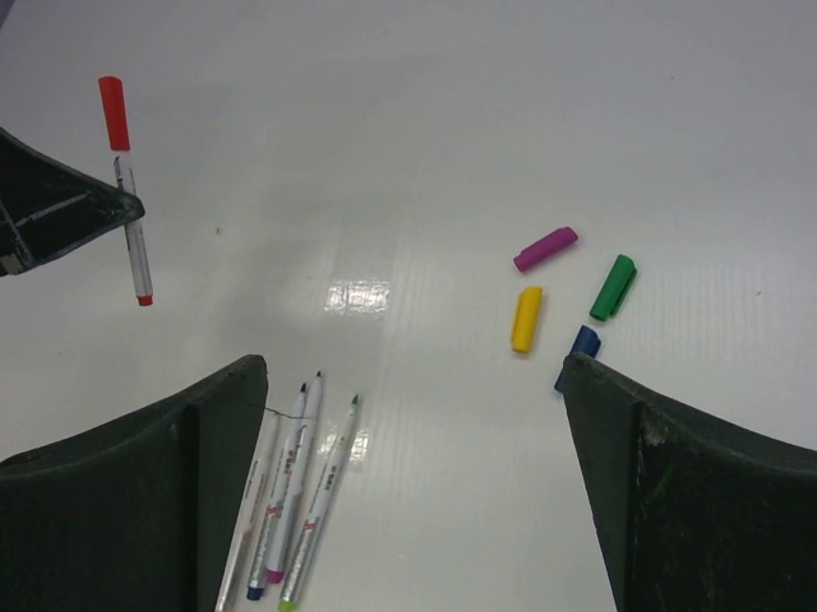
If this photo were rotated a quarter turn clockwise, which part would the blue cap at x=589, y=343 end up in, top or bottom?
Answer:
bottom
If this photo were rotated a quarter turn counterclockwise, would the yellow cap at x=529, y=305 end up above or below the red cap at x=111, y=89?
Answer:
above
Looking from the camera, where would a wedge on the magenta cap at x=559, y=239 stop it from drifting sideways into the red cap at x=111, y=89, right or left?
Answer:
left
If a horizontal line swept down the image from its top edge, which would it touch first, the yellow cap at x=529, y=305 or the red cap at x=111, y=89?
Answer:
the red cap
